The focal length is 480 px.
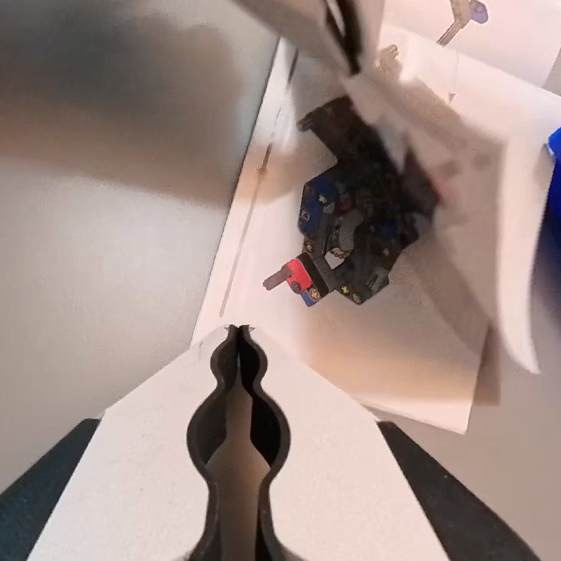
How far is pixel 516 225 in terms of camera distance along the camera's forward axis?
0.604 feet

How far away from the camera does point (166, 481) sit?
7.4 centimetres

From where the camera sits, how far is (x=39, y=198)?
5.83 inches

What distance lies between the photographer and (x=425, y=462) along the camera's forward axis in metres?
0.083

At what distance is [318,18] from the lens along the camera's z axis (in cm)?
13.7

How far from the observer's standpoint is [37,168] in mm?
151

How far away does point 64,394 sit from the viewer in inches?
5.13

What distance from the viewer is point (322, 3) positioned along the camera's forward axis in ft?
0.443
